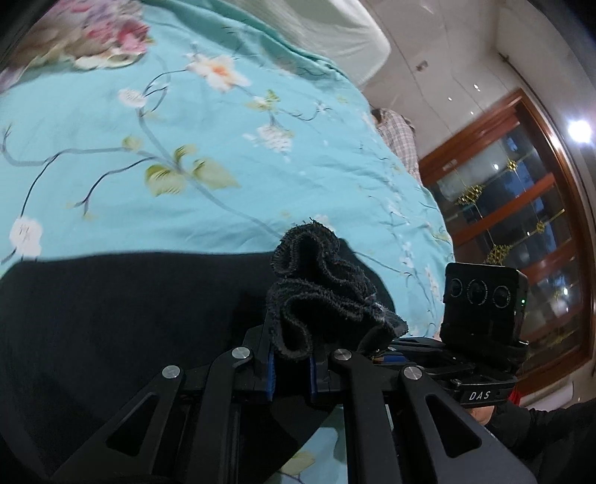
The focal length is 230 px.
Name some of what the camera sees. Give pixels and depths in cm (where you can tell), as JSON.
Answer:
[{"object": "wooden glass-door cabinet", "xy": [522, 223]}, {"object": "plaid cloth", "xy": [402, 138], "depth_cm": 133.4}, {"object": "turquoise flowered bedspread", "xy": [186, 112], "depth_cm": 18.7}]

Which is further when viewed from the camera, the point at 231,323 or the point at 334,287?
the point at 231,323

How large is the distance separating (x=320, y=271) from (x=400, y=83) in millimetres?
1648

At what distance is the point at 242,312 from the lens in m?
0.137

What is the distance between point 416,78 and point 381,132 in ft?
1.676

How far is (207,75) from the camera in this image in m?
0.236

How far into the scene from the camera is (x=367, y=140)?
0.490m

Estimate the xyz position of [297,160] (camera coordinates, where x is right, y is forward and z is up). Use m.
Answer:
(0.006, 0.268, 0.112)

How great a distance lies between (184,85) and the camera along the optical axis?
0.199m

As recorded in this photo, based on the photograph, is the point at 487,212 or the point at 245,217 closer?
the point at 245,217

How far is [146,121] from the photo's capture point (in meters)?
0.150

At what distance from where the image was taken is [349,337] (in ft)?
0.322

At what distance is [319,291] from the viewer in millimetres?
90

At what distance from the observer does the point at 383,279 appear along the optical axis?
26.4 centimetres

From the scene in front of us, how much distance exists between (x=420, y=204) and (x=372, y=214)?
1.101ft

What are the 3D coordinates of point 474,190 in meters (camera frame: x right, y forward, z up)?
(1.664, 1.549, 0.555)

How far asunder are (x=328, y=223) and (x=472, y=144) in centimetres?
203.4

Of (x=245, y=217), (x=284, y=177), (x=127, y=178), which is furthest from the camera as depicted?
(x=284, y=177)
